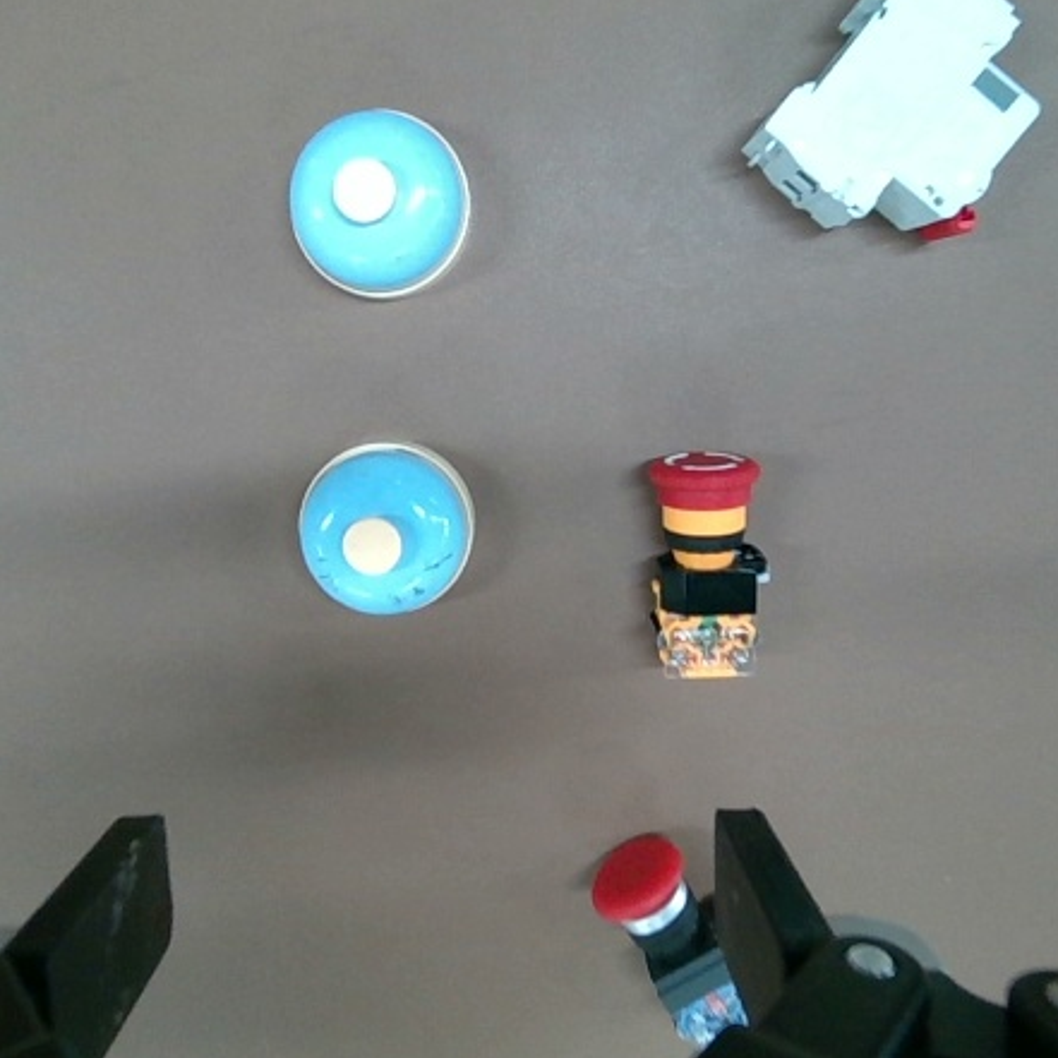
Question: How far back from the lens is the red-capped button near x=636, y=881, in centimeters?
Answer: 34.7cm.

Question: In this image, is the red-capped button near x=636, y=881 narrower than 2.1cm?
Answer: No.

